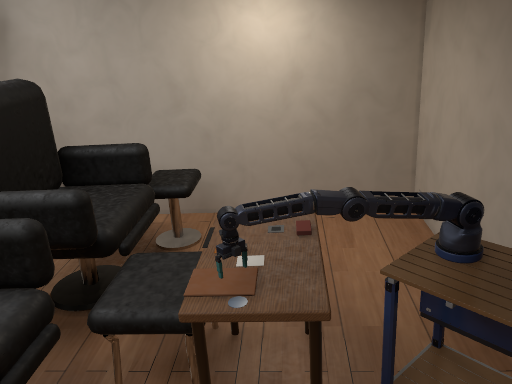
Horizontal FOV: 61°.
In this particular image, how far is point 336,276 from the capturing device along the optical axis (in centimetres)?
345.0

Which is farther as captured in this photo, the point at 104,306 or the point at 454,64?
the point at 454,64

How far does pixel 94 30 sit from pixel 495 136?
144.34 inches

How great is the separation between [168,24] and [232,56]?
0.682 metres

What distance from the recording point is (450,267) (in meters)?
1.877

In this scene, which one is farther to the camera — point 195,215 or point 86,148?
point 195,215

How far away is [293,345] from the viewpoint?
2.720m

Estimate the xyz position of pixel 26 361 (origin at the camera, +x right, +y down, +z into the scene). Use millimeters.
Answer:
(-986, 728, 1880)

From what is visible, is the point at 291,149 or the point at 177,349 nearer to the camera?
the point at 177,349

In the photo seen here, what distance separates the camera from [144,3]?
13.702ft

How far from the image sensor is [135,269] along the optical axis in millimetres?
2585

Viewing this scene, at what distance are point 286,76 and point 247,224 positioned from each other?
295.7 cm

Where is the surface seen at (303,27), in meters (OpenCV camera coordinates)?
(0.451, -1.561, 4.154)

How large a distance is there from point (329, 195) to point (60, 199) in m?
1.634

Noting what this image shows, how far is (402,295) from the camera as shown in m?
3.152

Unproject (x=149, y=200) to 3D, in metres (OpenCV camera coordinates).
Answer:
(-0.853, 0.068, 3.507)

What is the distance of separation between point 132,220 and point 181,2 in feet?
7.400

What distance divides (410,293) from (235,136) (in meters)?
2.330

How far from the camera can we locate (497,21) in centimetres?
267.4

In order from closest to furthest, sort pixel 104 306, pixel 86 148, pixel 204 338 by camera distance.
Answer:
pixel 204 338 → pixel 104 306 → pixel 86 148

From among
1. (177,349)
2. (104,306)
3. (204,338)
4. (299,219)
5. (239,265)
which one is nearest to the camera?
(204,338)

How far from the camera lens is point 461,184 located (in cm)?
333.5

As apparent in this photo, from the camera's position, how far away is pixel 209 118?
177.67 inches
